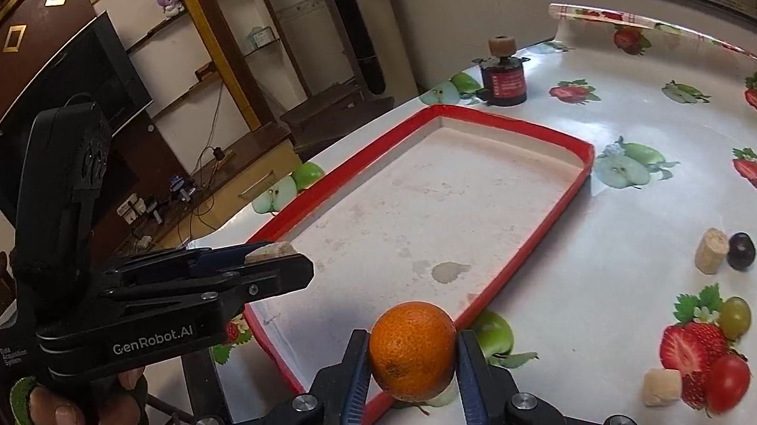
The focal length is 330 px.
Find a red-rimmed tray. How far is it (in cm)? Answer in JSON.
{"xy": [436, 212], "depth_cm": 28.6}
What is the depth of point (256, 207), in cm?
35.3
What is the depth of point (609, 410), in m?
0.149
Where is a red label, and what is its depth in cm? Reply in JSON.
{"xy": [505, 83], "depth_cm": 36.6}
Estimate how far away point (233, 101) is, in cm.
169.1
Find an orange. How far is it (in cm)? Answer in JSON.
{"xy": [412, 341], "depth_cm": 10.7}
